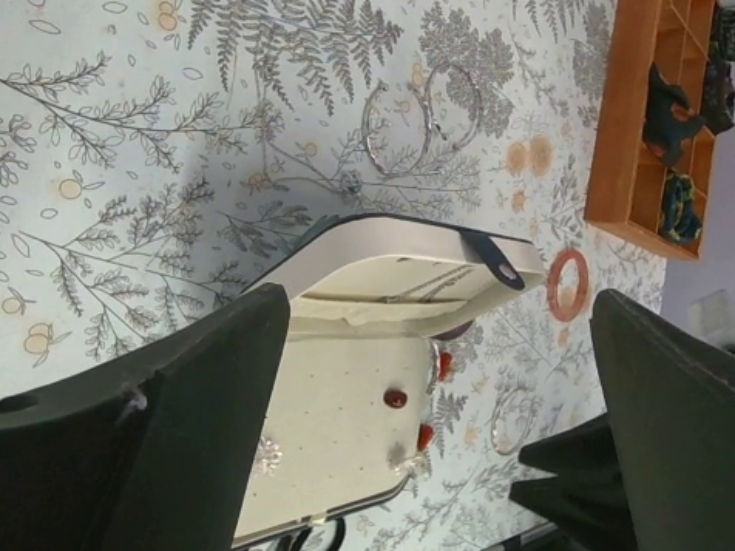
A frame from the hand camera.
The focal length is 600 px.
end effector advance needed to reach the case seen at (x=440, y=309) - 12.8cm
